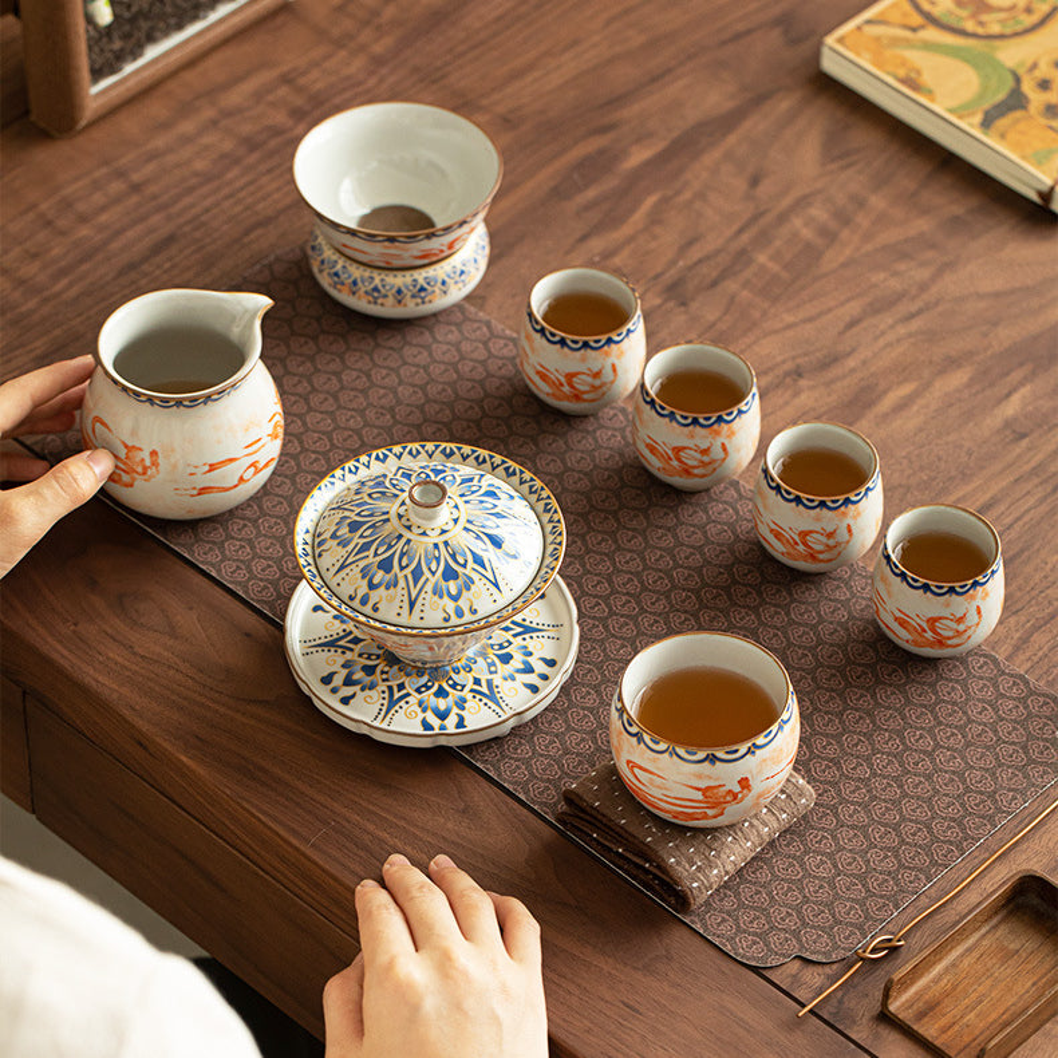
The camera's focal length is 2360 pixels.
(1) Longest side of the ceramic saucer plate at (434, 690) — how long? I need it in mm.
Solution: I make the ceramic saucer plate at (434, 690) about 107 mm.
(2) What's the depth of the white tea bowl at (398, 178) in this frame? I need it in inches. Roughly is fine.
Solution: Roughly 43 in from the viewpoint.
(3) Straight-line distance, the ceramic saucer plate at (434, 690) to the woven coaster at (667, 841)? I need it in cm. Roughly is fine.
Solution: Straight line: 11 cm.
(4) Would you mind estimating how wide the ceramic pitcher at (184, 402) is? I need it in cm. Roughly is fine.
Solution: It measures about 9 cm.
